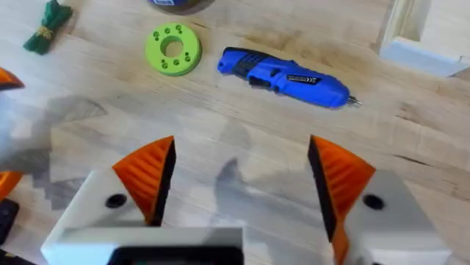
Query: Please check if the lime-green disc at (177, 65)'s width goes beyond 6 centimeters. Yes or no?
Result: yes
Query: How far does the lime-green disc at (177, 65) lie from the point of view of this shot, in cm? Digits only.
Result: 43.3
